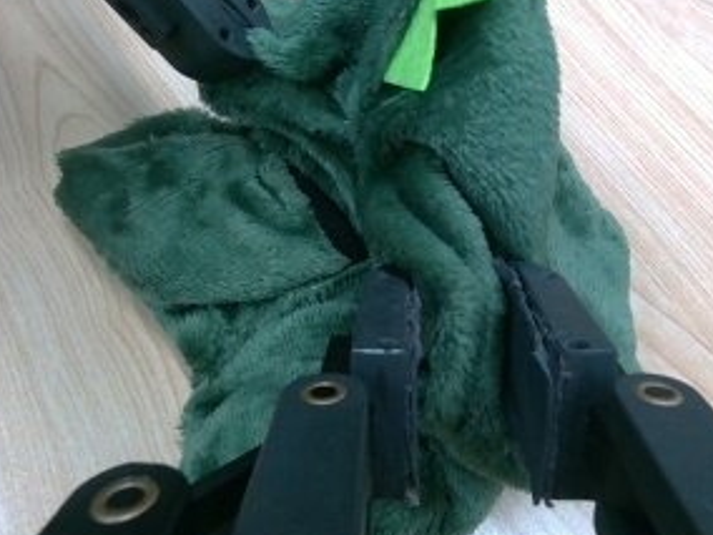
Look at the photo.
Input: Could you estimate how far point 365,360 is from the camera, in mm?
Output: 74 millimeters.
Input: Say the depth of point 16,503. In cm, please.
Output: 15 centimeters.
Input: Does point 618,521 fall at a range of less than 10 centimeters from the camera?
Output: Yes.
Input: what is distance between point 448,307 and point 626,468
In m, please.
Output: 0.04 meters.
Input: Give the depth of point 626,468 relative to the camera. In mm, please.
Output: 62 millimeters.
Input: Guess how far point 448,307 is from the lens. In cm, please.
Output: 9 centimeters.
